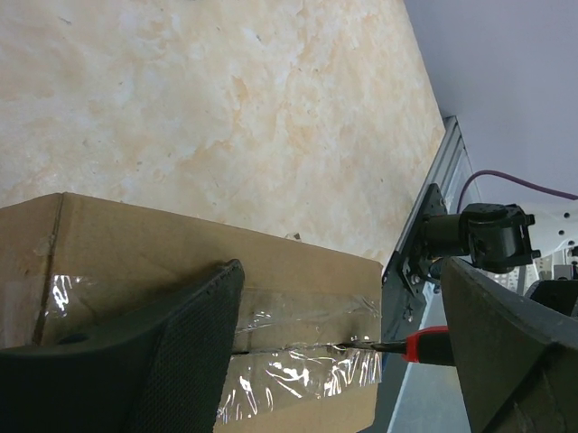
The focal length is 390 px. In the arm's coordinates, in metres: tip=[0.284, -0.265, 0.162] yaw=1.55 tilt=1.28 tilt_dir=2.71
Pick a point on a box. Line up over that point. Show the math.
Box: at (69, 257)
Going straight down, the gripper lands at: (279, 270)
Gap right in the image ≈ -0.082 m
Gap up in the image ≈ -0.002 m
Image right, in the arm's axes = (cos(yaw), sin(yaw)) = (cos(1.55), sin(1.55)) = (0.021, 1.000)
Image up, in the arm's axes = (-sin(yaw), cos(yaw)) = (-1.000, 0.021)
Move = gap right × image right + gap up × image up = -0.082 × (0.021, 1.000) + (-0.002) × (-1.000, 0.021) = (0.000, -0.082) m
New position = tip + move = (0.284, -0.265) + (0.000, -0.082) = (0.284, -0.347) m
Distance to move = √(0.000² + (-0.082)²) = 0.082 m
Already lined up (within 0.02 m)? 0.082 ≥ 0.02, so no
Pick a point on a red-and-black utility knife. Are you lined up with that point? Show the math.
Red-and-black utility knife: at (424, 347)
Going straight down, the gripper lands at: (279, 270)
Gap right in the image ≈ 0.058 m
Gap up in the image ≈ -0.036 m
Image right, in the arm's axes = (cos(yaw), sin(yaw)) = (cos(1.55), sin(1.55)) = (0.021, 1.000)
Image up, in the arm's axes = (-sin(yaw), cos(yaw)) = (-1.000, 0.021)
Move = gap right × image right + gap up × image up = 0.058 × (0.021, 1.000) + (-0.036) × (-1.000, 0.021) = (0.037, 0.057) m
New position = tip + move = (0.284, -0.265) + (0.037, 0.057) = (0.321, -0.208) m
Distance to move = √(0.037² + 0.057²) = 0.068 m
Lined up (within 0.02 m)? 0.068 ≥ 0.02, so no
